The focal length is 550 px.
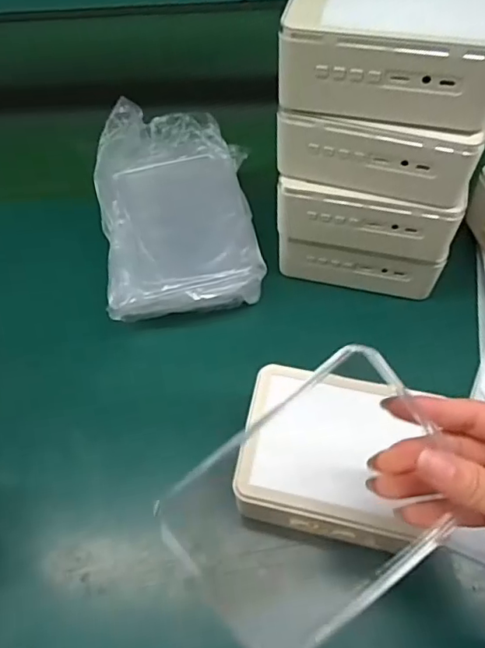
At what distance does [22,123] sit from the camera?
810 mm

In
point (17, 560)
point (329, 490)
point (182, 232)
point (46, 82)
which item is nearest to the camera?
point (329, 490)

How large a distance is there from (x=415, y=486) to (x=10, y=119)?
775 mm

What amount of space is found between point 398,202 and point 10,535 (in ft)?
1.248

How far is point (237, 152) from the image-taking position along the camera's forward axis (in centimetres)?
56.6

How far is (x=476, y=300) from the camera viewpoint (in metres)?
0.503

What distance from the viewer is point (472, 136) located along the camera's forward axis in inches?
14.52

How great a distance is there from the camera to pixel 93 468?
426mm

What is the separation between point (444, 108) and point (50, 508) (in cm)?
39.4

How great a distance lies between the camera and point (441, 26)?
0.338 m

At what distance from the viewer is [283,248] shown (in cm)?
49.4

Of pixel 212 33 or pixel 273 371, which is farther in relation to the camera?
pixel 212 33

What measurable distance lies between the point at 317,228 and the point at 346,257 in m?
0.043

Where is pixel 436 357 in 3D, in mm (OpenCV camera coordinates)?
(168, 30, 489)

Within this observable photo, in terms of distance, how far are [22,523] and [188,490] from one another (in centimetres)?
12.7

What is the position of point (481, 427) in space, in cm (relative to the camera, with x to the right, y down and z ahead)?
(12.3, 5.4, 28.9)

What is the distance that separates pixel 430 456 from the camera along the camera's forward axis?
0.895 feet

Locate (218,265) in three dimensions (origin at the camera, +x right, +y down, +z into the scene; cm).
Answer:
(-2.1, -4.9, 47.0)

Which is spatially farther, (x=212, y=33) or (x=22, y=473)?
(x=212, y=33)

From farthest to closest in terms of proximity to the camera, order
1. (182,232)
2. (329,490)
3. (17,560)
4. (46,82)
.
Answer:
(46,82) → (182,232) → (17,560) → (329,490)

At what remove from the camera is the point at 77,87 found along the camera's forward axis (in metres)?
0.877

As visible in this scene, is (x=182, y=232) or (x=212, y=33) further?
(x=212, y=33)

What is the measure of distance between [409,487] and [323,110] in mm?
251
